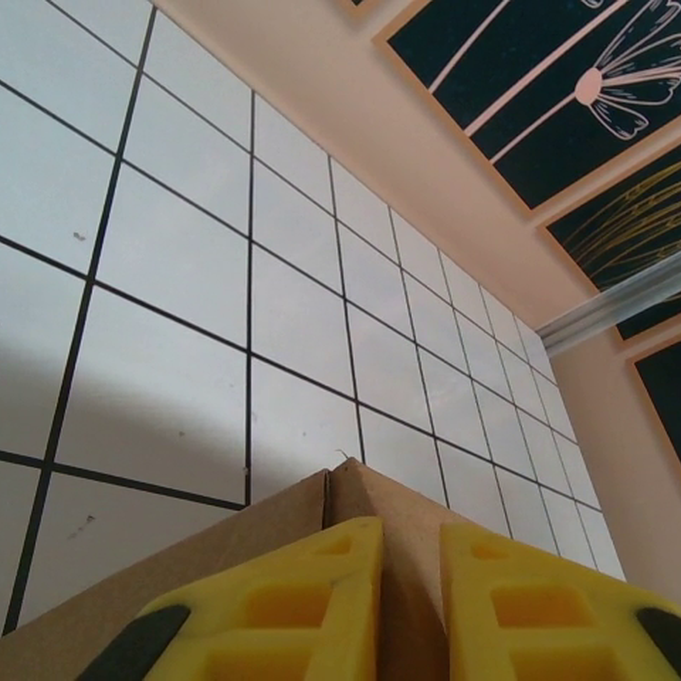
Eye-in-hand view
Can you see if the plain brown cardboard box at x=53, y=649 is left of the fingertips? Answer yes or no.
yes
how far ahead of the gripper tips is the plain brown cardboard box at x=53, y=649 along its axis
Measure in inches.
Approx. 1.0 in.
